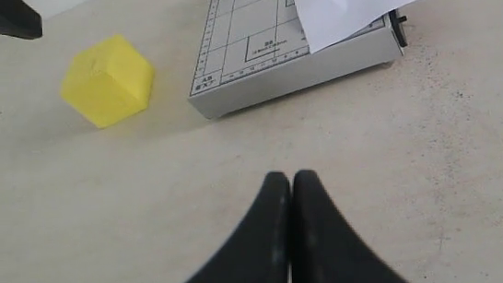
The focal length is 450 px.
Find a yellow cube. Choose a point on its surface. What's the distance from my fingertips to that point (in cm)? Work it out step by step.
Where the fingertips would meet: at (290, 202), depth ≈ 12.0 cm
Yellow cube: at (109, 77), depth ≈ 43.8 cm
Ahead = object depth - fingertip depth = 43.8 - 12.0 = 31.8 cm
Right of the fingertips ≈ -17.6 cm
Down from the fingertips ≈ -3.5 cm
Total distance = sqrt(ahead^2 + right^2 + down^2) = sqrt(31.8^2 + (-17.6)^2 + (-3.5)^2) = 36.5 cm
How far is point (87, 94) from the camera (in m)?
0.449
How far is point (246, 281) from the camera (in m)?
0.069
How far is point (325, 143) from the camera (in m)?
0.332
